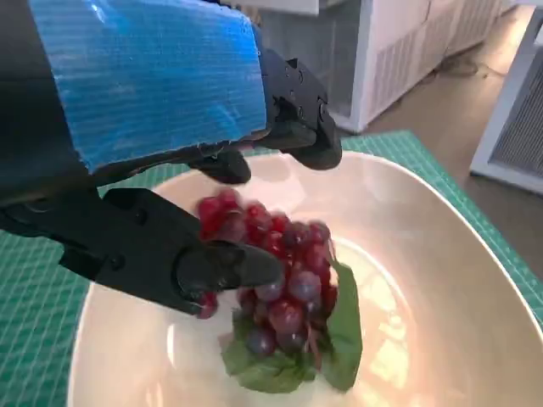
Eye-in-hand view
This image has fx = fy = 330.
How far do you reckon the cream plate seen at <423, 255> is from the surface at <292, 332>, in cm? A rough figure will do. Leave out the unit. 12
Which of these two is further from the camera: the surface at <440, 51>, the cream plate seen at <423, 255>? surface at <440, 51>
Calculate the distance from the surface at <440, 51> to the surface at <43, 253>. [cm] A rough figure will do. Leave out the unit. 289
